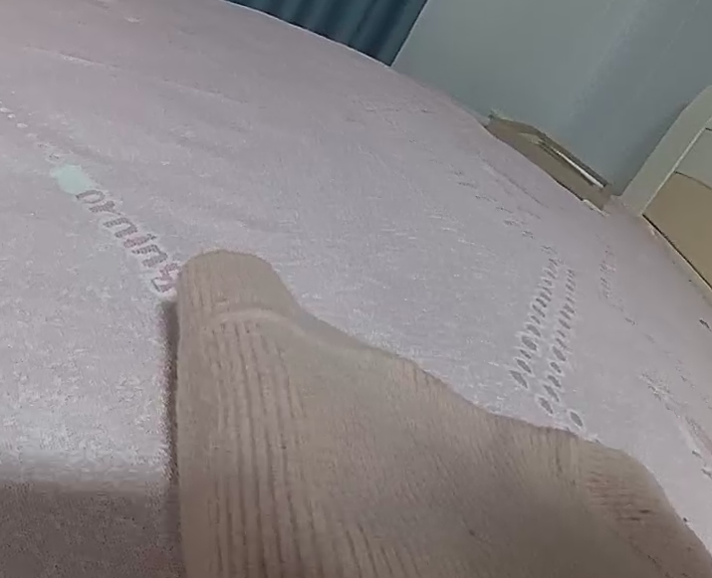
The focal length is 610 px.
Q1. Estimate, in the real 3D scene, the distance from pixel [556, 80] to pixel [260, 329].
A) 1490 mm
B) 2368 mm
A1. B)

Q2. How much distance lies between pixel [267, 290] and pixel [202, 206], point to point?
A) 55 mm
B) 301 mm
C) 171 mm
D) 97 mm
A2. C)

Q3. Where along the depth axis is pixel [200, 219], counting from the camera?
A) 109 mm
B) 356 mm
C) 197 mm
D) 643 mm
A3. B)

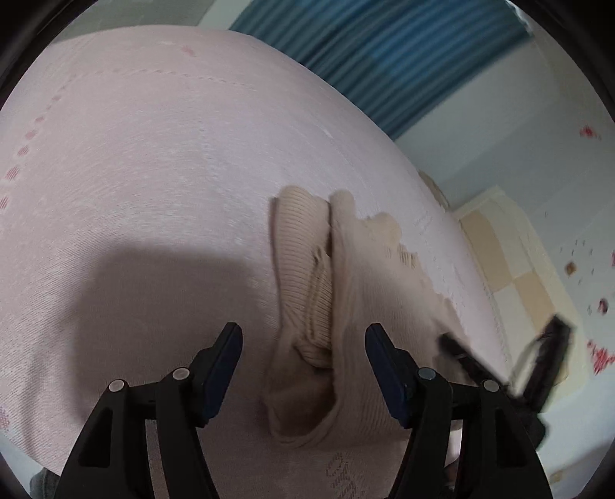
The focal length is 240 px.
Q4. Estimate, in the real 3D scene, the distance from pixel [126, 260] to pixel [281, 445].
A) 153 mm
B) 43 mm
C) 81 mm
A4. A)

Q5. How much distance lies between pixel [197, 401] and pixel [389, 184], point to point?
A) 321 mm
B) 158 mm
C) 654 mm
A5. C)

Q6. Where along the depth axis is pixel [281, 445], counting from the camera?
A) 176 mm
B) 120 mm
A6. B)

